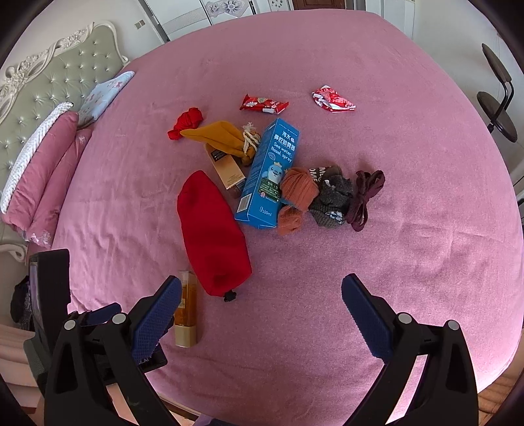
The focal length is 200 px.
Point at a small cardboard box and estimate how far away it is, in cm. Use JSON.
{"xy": [233, 179], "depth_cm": 29.6}
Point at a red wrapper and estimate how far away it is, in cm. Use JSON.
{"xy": [257, 104], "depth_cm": 37.4}
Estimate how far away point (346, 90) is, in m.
0.35
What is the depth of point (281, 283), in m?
0.26
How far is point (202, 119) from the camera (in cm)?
41.8
